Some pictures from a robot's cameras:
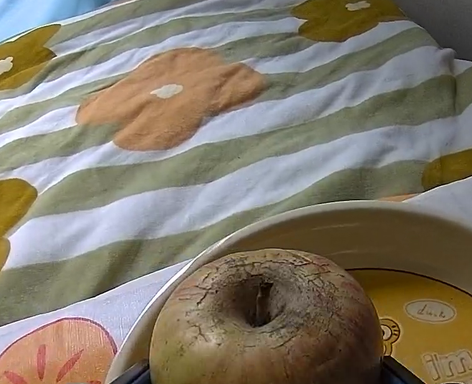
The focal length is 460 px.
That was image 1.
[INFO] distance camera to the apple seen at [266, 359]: 4 in.
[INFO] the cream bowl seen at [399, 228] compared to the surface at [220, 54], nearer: The cream bowl seen at [399, 228].
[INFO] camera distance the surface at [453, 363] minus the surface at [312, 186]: -13 in.
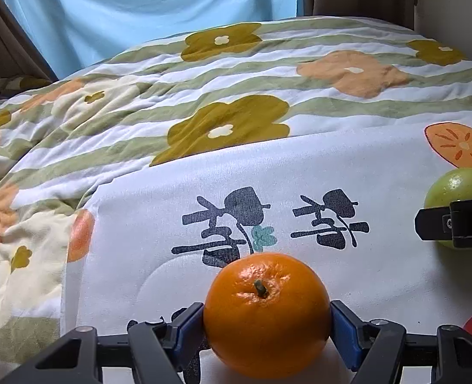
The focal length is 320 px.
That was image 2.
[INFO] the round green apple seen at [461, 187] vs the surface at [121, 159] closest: The round green apple seen at [461, 187].
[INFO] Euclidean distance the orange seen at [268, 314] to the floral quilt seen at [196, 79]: 32 in.
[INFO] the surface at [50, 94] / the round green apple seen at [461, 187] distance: 42 in.
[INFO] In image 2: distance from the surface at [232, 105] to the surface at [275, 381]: 24 in.
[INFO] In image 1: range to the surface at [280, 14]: 35 in.
